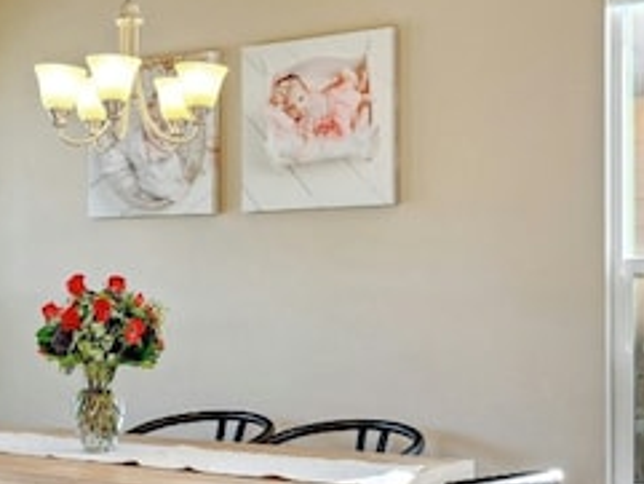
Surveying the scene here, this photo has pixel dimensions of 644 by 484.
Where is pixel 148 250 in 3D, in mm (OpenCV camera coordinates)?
(-685, 31, 5016)

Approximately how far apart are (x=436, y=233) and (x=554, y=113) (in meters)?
0.55

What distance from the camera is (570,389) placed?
4.18 m

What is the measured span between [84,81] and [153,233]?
66.2 inches

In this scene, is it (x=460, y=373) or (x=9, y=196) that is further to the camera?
(x=9, y=196)

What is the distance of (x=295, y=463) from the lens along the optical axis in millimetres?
3438

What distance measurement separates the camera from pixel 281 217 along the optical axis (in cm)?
472

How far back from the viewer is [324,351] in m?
4.60

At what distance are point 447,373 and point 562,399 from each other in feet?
1.29

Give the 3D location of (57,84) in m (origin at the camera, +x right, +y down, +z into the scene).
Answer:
(-0.70, -0.42, 3.36)

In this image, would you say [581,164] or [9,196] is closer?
[581,164]

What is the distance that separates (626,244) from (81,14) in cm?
239

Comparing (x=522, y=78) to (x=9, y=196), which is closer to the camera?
(x=522, y=78)

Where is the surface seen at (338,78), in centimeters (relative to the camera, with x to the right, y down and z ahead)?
(5, -57, 459)

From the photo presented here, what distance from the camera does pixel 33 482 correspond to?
3.30 m

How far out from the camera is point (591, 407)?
163 inches

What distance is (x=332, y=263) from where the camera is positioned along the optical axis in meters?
4.60

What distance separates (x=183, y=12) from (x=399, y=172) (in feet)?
3.71

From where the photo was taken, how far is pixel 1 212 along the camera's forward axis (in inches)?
213

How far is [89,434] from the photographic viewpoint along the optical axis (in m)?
3.67

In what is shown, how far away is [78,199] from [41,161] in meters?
0.26
